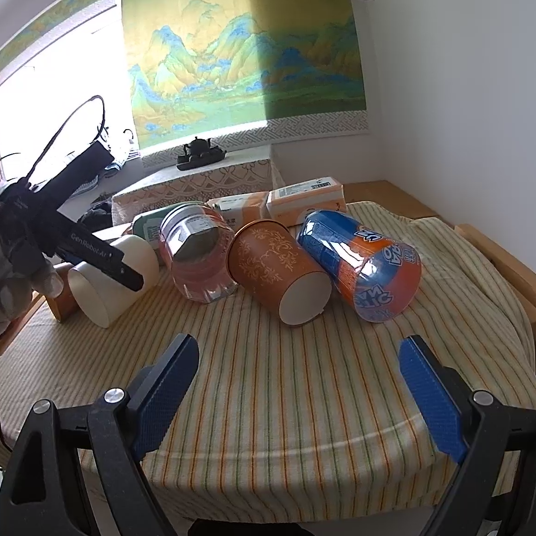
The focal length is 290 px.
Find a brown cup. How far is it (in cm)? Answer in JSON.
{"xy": [266, 260], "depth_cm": 23.2}
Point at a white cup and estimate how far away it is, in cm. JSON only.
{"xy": [101, 296], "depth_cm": 23.2}
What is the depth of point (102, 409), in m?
0.06
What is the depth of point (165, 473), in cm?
12.4
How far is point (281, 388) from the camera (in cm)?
18.3
